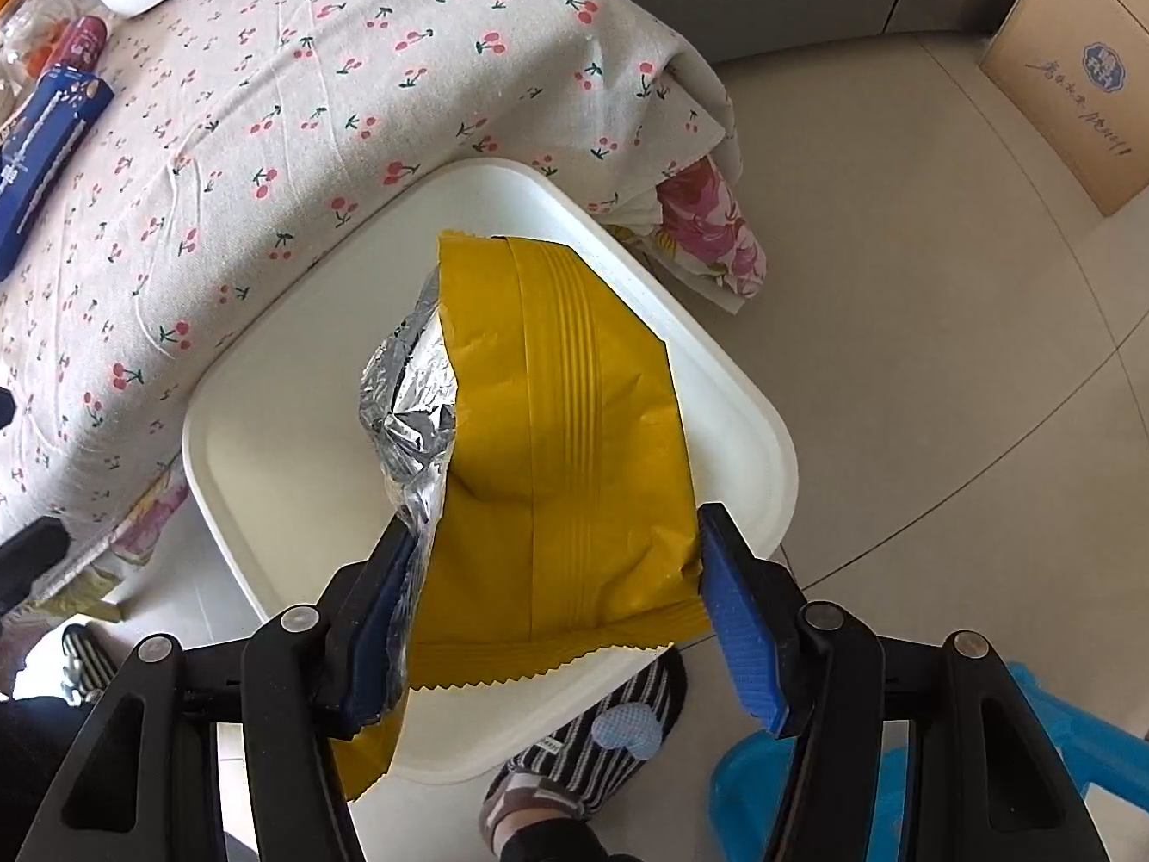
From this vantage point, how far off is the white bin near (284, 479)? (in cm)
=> about 25.7 cm
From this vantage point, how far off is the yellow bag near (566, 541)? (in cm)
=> about 10.2 cm
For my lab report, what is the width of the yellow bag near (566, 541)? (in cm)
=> about 4.7 cm
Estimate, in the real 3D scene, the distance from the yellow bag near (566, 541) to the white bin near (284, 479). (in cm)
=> about 21.8 cm
